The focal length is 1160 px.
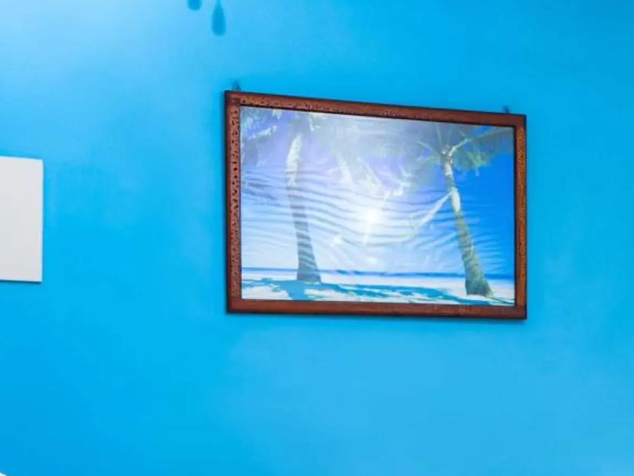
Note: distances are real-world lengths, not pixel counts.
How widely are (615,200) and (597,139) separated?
0.23 meters

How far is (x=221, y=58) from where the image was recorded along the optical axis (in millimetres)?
3857

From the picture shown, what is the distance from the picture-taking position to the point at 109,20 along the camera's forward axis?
148 inches

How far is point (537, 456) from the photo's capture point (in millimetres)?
3976

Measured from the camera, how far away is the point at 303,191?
3852 mm

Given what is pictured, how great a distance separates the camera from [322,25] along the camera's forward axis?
396 centimetres

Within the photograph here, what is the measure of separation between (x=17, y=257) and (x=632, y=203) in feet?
7.05

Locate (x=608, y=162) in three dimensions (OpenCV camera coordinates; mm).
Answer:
(1060, -275, 4171)

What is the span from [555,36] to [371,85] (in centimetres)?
73

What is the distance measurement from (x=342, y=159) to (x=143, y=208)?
68 cm

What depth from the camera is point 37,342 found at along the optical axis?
3602mm

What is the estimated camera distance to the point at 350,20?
3.99 metres

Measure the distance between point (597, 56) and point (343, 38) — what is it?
37.8 inches

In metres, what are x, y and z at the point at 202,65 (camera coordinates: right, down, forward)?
(-0.37, -0.55, 3.84)

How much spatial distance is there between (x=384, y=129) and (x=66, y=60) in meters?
1.05

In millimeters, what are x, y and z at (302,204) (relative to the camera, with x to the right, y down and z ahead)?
(-44, -108, 3849)

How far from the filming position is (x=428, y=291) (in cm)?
394

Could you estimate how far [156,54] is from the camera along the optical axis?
12.5 ft
